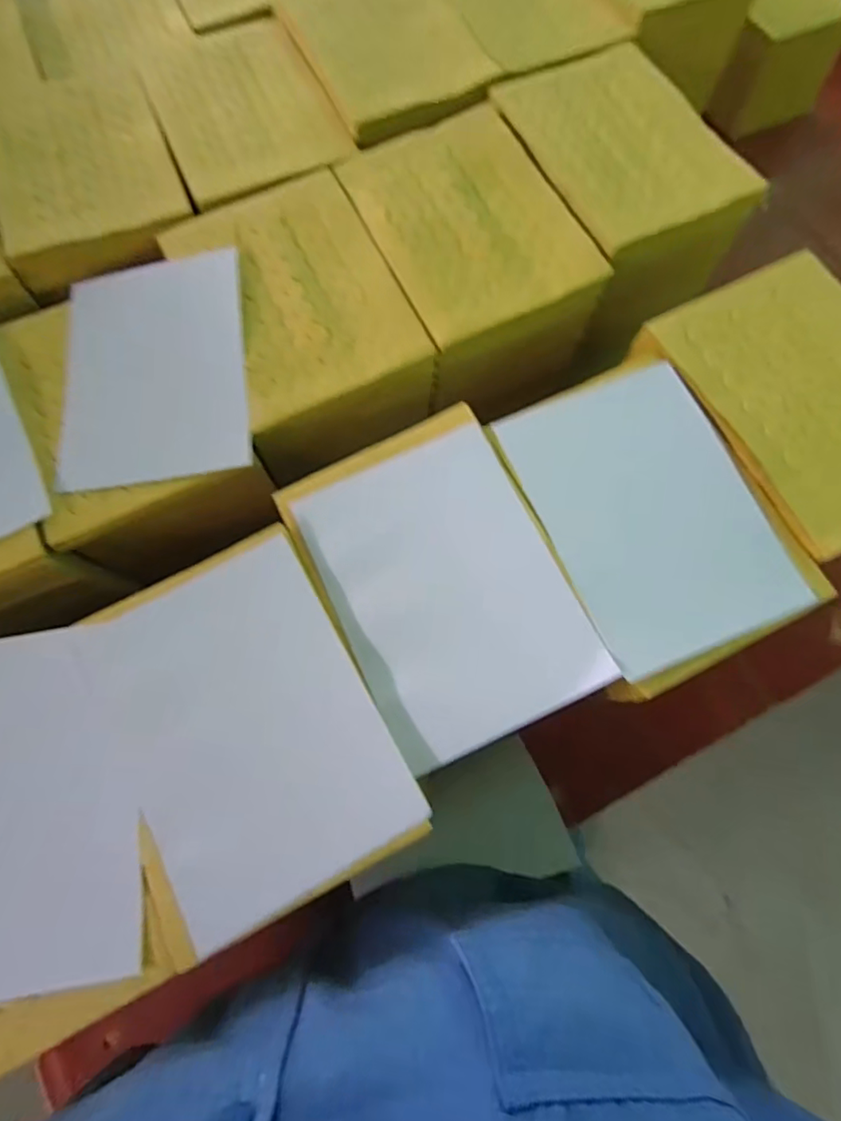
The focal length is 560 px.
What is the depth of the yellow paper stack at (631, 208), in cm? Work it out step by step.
Endpoints: (527, 75), (616, 363)
Real size ≈ 22.2 cm
Size in pixels = √((616 - 527)² + (363 - 75)²) = 301 px
Distance = focal length · real size / size in pixels = 560 · 22.2 / 301 = 41.3 cm
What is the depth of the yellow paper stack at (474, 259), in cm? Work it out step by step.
Endpoints: (427, 127), (536, 385)
Real size ≈ 20.1 cm
Size in pixels = √((536 - 427)² + (385 - 127)²) = 280 px
Distance = focal length · real size / size in pixels = 560 · 20.1 / 280 = 40.2 cm
